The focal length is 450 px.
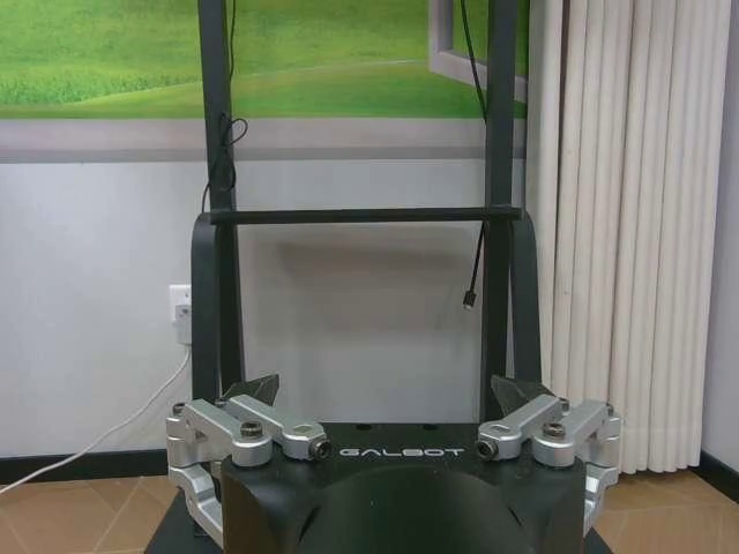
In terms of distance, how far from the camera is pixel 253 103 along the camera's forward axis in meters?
0.914

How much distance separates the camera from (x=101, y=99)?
885 mm

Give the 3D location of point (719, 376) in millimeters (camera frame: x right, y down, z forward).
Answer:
(730, 198, 917)

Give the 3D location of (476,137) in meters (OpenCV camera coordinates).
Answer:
(0.241, -0.305, 0.965)

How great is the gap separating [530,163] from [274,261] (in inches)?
22.13

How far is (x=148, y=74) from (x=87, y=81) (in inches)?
4.64

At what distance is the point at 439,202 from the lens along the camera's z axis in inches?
38.25

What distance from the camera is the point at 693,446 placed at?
951 millimetres

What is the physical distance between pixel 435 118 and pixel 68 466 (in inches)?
42.91

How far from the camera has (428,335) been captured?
102.3 cm

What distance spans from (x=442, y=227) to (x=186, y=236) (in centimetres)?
54.1

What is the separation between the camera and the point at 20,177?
0.892 metres

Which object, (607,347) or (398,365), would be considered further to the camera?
(398,365)

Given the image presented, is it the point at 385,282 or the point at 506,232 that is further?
the point at 385,282

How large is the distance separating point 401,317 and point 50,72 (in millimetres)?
859

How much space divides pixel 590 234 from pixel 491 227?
0.193m

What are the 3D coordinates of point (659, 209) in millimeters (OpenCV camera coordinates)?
(570, -137, 863)

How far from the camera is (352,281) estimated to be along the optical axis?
98.9 cm

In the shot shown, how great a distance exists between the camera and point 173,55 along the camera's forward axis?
2.905ft

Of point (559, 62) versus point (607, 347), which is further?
point (607, 347)

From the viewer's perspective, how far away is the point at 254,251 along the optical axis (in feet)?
3.154
